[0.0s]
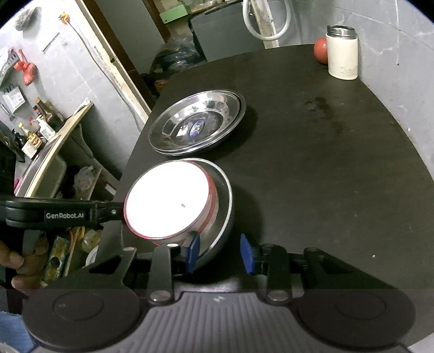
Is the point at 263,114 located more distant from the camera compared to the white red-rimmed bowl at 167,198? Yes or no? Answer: Yes.
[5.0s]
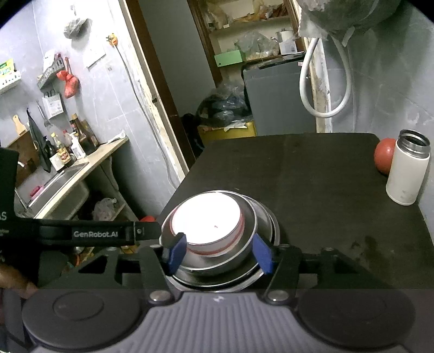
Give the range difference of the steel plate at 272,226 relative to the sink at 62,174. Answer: Around -69.1 centimeters.
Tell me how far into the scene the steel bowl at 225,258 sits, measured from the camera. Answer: Around 21.2 centimeters.
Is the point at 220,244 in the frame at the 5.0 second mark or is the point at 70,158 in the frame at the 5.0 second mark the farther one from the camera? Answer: The point at 70,158 in the frame at the 5.0 second mark.
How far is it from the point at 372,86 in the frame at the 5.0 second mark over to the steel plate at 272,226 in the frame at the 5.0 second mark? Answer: Around 46.9 centimeters.
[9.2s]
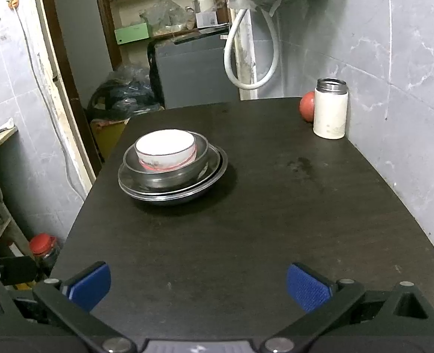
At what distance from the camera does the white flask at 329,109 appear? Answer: Around 47.9 centimeters.
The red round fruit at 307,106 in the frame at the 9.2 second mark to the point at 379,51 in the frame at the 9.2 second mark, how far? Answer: Around 22.7 centimeters.
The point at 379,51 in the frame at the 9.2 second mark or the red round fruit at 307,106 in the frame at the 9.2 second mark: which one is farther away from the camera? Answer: The red round fruit at 307,106 in the frame at the 9.2 second mark.
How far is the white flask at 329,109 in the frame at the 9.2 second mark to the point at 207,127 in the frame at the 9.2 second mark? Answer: Around 26.6 centimeters.
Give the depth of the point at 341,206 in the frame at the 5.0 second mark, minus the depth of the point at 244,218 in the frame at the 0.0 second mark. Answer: 6.4 centimeters.
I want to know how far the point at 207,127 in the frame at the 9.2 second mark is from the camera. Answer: Around 60.5 centimeters.
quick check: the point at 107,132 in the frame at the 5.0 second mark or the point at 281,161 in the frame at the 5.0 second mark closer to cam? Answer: The point at 281,161 in the frame at the 5.0 second mark.
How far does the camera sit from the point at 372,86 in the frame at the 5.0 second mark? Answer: Around 35.9 centimeters.
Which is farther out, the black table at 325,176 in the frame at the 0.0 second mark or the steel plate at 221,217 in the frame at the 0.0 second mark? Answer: The black table.
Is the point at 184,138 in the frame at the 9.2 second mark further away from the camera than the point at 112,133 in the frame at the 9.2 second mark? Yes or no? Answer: No.
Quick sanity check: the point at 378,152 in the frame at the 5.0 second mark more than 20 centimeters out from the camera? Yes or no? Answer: Yes.
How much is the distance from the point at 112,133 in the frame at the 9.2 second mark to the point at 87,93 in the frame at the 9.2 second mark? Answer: Around 47.6 centimeters.
